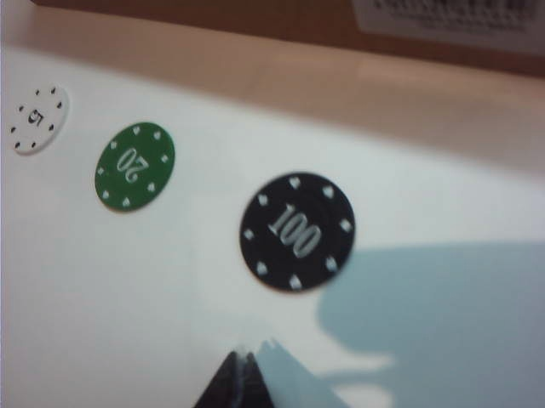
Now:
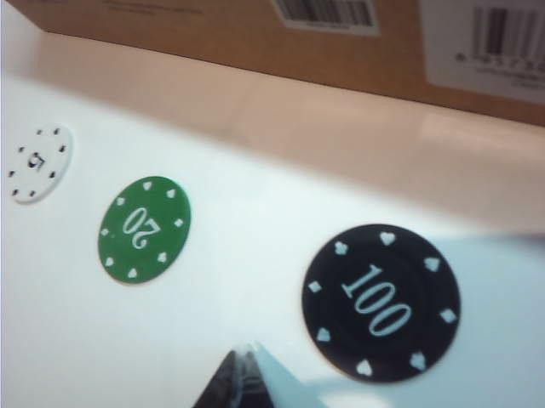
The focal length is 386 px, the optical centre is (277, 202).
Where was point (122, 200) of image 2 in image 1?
[115, 143]
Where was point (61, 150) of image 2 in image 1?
[59, 106]
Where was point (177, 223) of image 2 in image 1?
[163, 159]
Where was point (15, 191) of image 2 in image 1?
[17, 144]
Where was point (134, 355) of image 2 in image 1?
[129, 266]
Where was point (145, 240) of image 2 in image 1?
[136, 175]
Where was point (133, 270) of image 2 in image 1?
[126, 199]
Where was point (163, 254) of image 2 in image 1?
[152, 184]
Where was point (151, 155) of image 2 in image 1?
[139, 106]
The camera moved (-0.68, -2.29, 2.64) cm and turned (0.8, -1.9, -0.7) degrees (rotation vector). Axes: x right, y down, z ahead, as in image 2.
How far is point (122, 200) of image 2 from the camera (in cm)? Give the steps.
Same point in image 1: (115, 143)
Lens distortion: small
Without the rotation = (115, 143) rotated by (-0.8, 1.9, 0.7) degrees = (131, 147)
Parallax in y = 147 - 200 = -53 px
Pixels from centre = 147 - 202 = -55 px
Depth = (focal length * move down - pixels from centre * move ahead) / parallax = (386 * (-2.29) - (-55) * 2.64) / (-53) = (-883.94 - (-145.2)) / (-53) = -738.74 / (-53) = 13.9 cm
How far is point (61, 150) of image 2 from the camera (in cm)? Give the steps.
Same point in image 1: (59, 106)
Lens distortion: small
Without the rotation = (59, 106) rotated by (-0.8, 1.9, 0.7) degrees = (77, 111)
Parallax in y = 111 - 150 = -39 px
Pixels from centre = 111 - 202 = -91 px
Depth = (focal length * move down - pixels from centre * move ahead) / parallax = (386 * (-2.29) - (-91) * 2.64) / (-39) = (-883.94 - (-240.24)) / (-39) = -643.7 / (-39) = 16.5 cm
